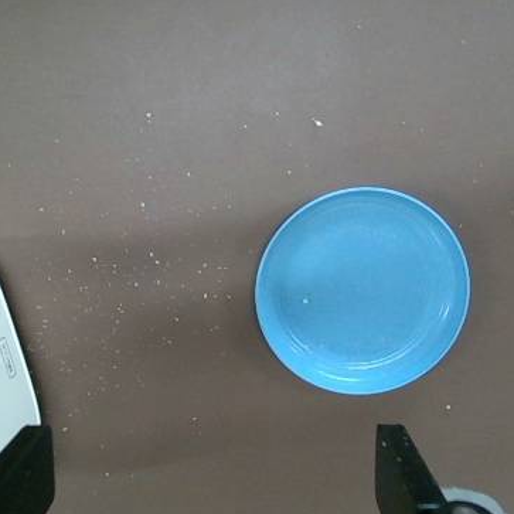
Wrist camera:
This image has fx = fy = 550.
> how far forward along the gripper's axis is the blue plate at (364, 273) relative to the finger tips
35.7 centimetres
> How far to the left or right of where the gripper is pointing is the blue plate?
11.7 centimetres right
